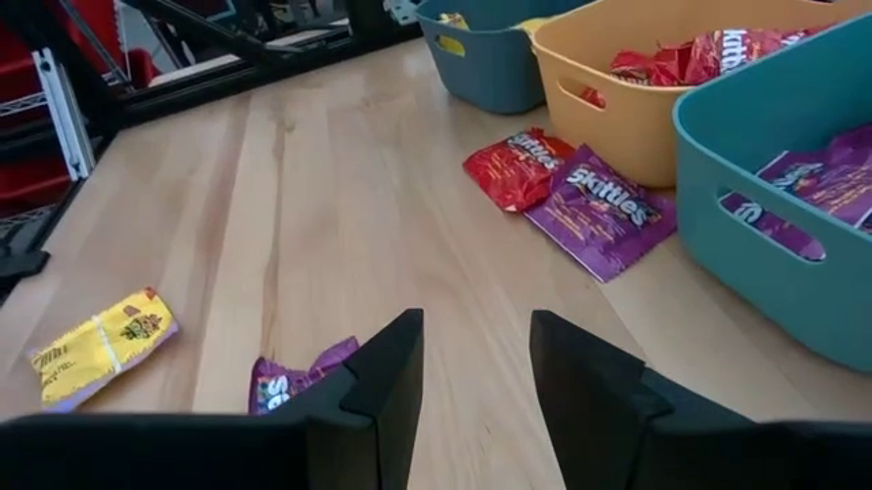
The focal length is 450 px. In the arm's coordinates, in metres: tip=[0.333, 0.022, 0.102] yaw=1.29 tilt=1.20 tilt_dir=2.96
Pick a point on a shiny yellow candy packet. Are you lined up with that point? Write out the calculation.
Shiny yellow candy packet: at (113, 340)
Spot straight below the gripper: (533, 483)
Gap right in the image ~ -0.237 m
Gap up in the image ~ 0.093 m
Image right, in the arm's axes = (cos(yaw), sin(yaw)) = (cos(1.29), sin(1.29)) = (0.277, 0.961)
Image up, in the arm's axes = (-sin(yaw), cos(yaw)) = (-0.961, 0.277)
Move = gap right * image right + gap up * image up = -0.237 * (0.277, 0.961) + 0.093 * (-0.961, 0.277) = (-0.155, -0.202) m
New position = tip + move = (0.333, 0.022) + (-0.155, -0.202) = (0.178, -0.180) m
Length of the move = sqrt((-0.155)**2 + (-0.202)**2) = 0.255 m
Lined up (within 0.02 m)? 0.255 >= 0.02, so no
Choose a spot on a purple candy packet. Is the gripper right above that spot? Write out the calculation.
Purple candy packet: at (279, 383)
Spot straight below the gripper: (533, 483)
Gap right in the image ~ -0.117 m
Gap up in the image ~ 0.051 m
Image right, in the arm's axes = (cos(yaw), sin(yaw)) = (cos(1.29), sin(1.29)) = (0.277, 0.961)
Image up, in the arm's axes = (-sin(yaw), cos(yaw)) = (-0.961, 0.277)
Move = gap right * image right + gap up * image up = -0.117 * (0.277, 0.961) + 0.051 * (-0.961, 0.277) = (-0.081, -0.098) m
New position = tip + move = (0.333, 0.022) + (-0.081, -0.098) = (0.252, -0.076) m
Length of the move = sqrt((-0.081)**2 + (-0.098)**2) = 0.127 m
Lined up (within 0.02 m)? 0.127 >= 0.02, so no
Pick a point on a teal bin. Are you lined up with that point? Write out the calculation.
Teal bin: at (795, 100)
Spot straight below the gripper: (533, 483)
Gap right in the image ~ 0.179 m
Gap up in the image ~ 0.171 m
Image right, in the arm's axes = (cos(yaw), sin(yaw)) = (cos(1.29), sin(1.29)) = (0.277, 0.961)
Image up, in the arm's axes = (-sin(yaw), cos(yaw)) = (-0.961, 0.277)
Move = gap right * image right + gap up * image up = 0.179 * (0.277, 0.961) + 0.171 * (-0.961, 0.277) = (-0.115, 0.219) m
New position = tip + move = (0.333, 0.022) + (-0.115, 0.219) = (0.218, 0.241) m
Length of the move = sqrt((-0.115)**2 + 0.219**2) = 0.247 m
Lined up (within 0.02 m)? 0.247 >= 0.02, so no
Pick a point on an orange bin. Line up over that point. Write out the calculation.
Orange bin: at (628, 131)
Spot straight below the gripper: (533, 483)
Gap right in the image ~ 0.088 m
Gap up in the image ~ 0.170 m
Image right, in the arm's axes = (cos(yaw), sin(yaw)) = (cos(1.29), sin(1.29)) = (0.277, 0.961)
Image up, in the arm's axes = (-sin(yaw), cos(yaw)) = (-0.961, 0.277)
Move = gap right * image right + gap up * image up = 0.088 * (0.277, 0.961) + 0.170 * (-0.961, 0.277) = (-0.139, 0.132) m
New position = tip + move = (0.333, 0.022) + (-0.139, 0.132) = (0.194, 0.154) m
Length of the move = sqrt((-0.139)**2 + 0.132**2) = 0.192 m
Lined up before the move (within 0.02 m)? 0.192 >= 0.02, so no
